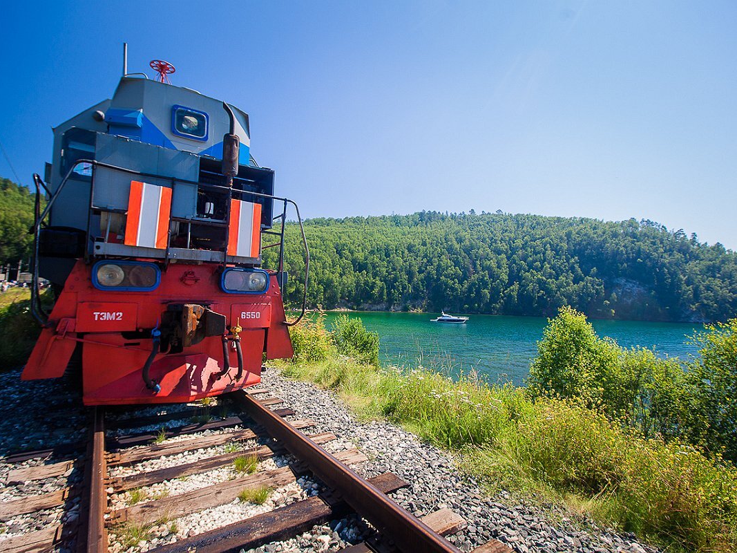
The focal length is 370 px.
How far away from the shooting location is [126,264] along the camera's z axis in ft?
13.1

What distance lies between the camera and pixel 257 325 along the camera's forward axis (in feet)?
16.0

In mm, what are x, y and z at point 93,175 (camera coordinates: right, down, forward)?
(-2787, -1023, 3737)

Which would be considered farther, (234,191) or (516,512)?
(234,191)

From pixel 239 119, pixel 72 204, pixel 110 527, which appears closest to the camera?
pixel 110 527

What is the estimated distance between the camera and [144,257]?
404 centimetres

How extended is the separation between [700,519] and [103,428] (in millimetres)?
5419

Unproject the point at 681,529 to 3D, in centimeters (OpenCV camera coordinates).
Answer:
(245, 199, 291)

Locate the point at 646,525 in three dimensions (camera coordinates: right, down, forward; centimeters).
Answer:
(225, 201, 300)

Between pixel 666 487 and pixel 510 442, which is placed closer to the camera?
pixel 666 487

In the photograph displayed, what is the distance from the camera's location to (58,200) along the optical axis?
530 centimetres

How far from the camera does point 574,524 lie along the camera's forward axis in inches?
112

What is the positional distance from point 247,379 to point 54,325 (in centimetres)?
208

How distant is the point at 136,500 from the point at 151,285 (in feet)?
7.34

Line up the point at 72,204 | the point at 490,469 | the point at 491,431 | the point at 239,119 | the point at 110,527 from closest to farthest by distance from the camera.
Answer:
the point at 110,527
the point at 490,469
the point at 491,431
the point at 72,204
the point at 239,119

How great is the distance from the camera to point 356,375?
23.9 ft

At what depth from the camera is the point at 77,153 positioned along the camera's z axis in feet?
18.0

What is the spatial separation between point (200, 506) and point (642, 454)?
13.8 ft

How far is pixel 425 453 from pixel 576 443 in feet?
5.23

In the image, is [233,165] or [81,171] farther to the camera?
[81,171]

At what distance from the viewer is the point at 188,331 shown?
4002 millimetres

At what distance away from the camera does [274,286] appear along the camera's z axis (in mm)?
5119

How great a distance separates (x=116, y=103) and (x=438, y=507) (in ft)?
21.7
